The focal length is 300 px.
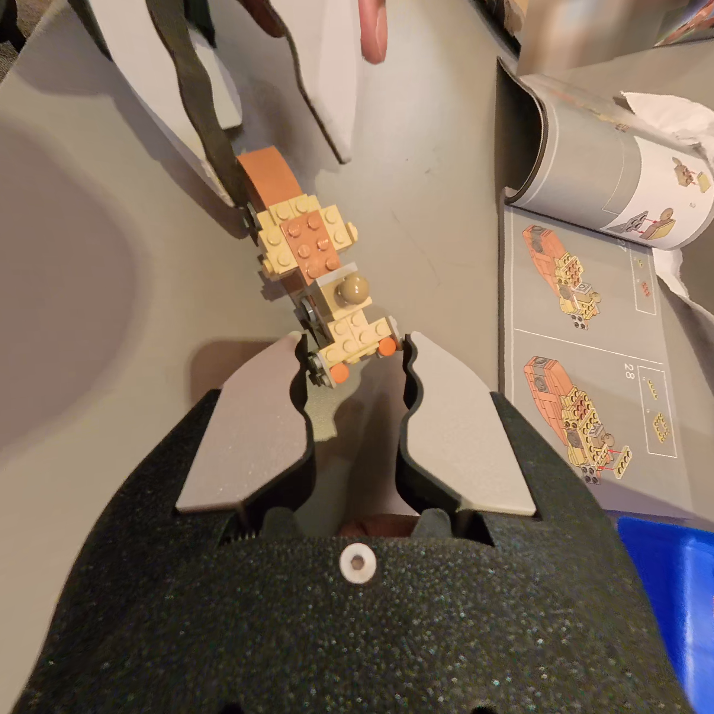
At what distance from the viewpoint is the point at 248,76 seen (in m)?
0.181

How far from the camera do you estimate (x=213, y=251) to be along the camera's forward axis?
0.496ft

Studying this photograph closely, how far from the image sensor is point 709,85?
1.034 ft

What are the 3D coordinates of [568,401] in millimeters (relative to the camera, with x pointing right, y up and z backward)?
(124, -26, -175)

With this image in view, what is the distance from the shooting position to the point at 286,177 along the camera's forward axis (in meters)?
0.118

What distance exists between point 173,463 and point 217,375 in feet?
0.241

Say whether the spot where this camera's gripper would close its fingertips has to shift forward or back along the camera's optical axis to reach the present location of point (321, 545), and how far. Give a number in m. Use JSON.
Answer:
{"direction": "back", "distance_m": 0.092}

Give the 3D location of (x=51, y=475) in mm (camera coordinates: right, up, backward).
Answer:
(-117, -45, -115)

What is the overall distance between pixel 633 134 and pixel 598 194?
0.175 ft

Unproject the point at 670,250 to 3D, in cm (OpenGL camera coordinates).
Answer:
(23.5, 8.0, -22.4)

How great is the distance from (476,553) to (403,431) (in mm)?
32

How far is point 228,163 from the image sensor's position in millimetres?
118

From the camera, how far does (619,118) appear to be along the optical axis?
0.712 ft

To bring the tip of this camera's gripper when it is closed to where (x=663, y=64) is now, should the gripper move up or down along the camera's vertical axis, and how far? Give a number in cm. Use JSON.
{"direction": "up", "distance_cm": 28.7}

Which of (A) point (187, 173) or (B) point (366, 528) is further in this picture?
(A) point (187, 173)

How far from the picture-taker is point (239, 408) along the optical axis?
0.085 m

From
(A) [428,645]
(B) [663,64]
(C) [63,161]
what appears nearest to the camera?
(A) [428,645]

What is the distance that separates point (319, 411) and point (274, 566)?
0.096 meters

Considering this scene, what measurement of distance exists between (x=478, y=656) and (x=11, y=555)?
15.8 cm

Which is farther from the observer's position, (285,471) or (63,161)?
(63,161)

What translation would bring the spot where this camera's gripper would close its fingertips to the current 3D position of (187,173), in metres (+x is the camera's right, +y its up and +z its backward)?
(-0.089, 0.087, -0.014)

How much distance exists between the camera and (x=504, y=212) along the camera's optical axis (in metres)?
0.198

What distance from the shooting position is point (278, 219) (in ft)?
0.371

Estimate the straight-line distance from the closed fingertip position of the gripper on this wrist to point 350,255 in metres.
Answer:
0.054

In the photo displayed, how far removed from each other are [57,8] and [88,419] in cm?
22.4

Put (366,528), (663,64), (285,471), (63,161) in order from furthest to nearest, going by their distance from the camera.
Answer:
(663,64) > (63,161) > (366,528) > (285,471)

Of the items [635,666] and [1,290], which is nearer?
[635,666]
